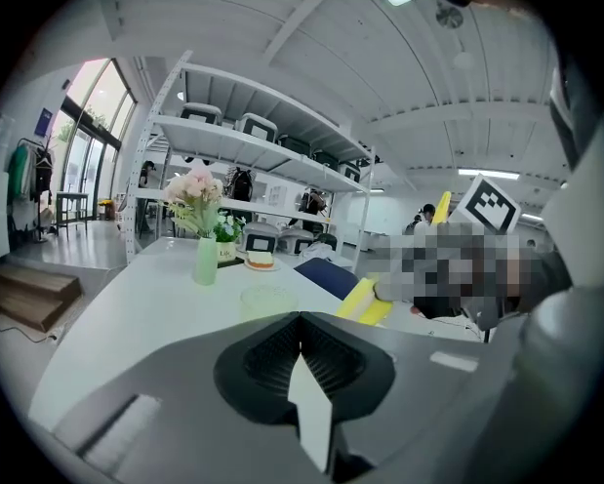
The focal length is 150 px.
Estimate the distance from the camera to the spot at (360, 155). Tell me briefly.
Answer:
The depth is 4.8 ft.
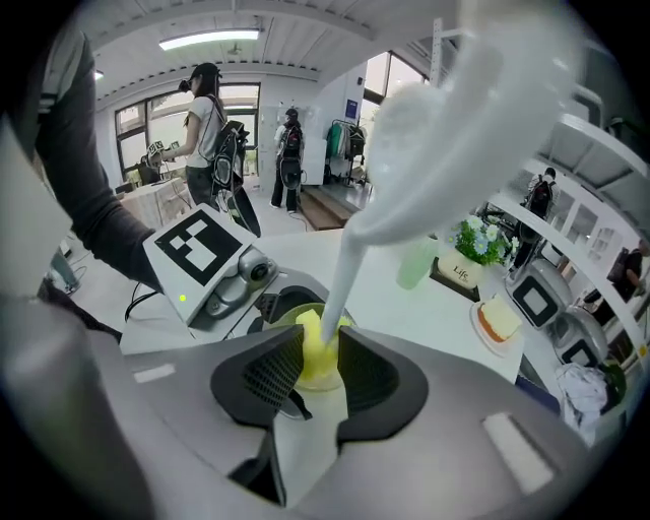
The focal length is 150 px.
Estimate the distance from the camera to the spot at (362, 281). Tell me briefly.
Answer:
The depth is 1.0 ft.
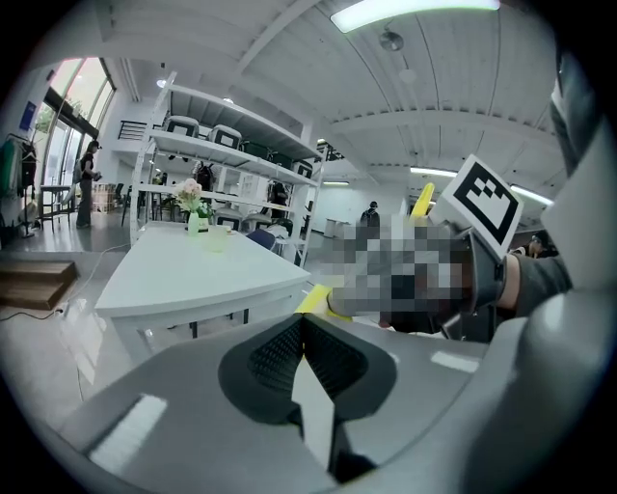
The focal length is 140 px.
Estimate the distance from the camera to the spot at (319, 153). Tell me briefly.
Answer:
The depth is 5.8 ft.
